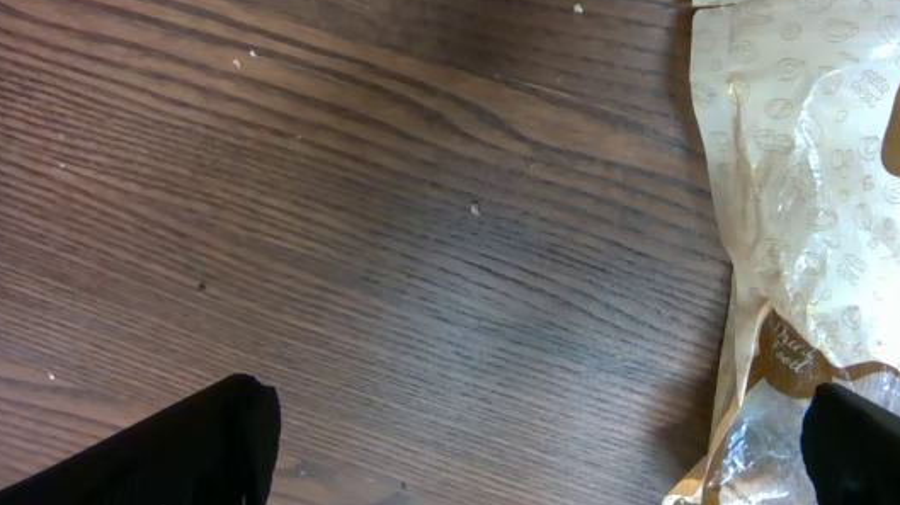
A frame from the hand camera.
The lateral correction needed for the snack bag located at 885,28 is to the right.
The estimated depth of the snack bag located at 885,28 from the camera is 11.1cm.
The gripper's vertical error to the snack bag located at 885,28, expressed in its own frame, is 5.7cm up.
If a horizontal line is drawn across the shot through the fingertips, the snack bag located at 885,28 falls above it.
